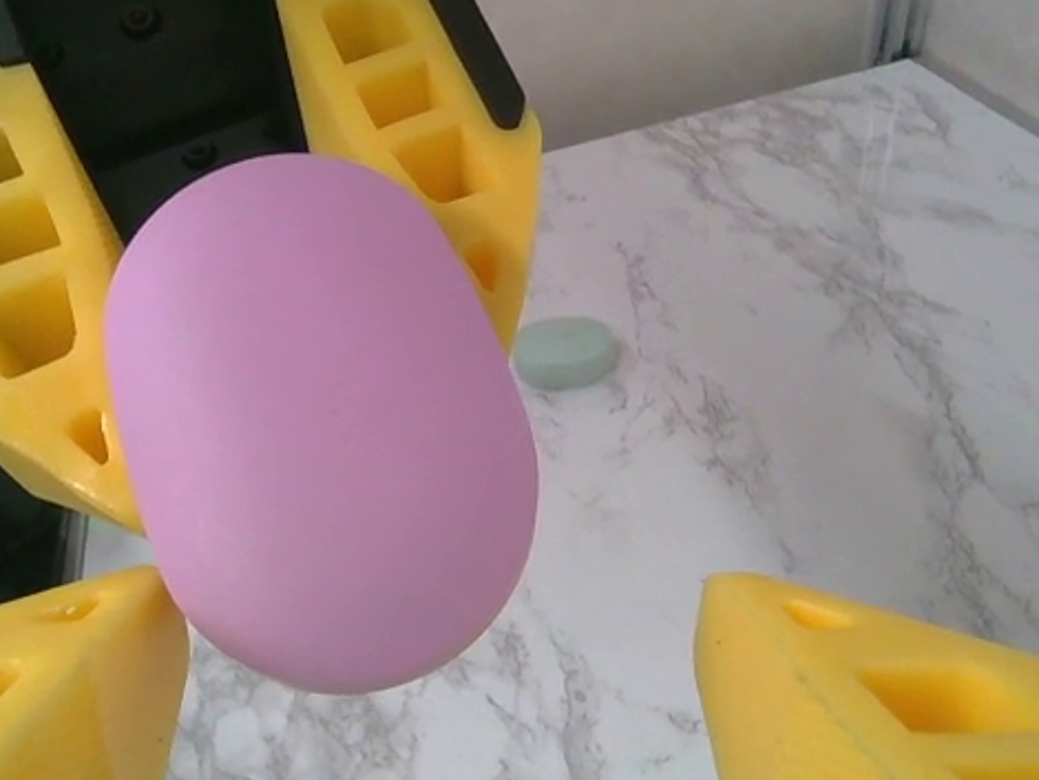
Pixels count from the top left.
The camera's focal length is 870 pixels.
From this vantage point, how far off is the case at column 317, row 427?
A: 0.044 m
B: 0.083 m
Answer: B
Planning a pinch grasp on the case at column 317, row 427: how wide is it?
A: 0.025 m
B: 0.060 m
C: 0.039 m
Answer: C
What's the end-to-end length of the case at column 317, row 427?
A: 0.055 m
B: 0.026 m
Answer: A
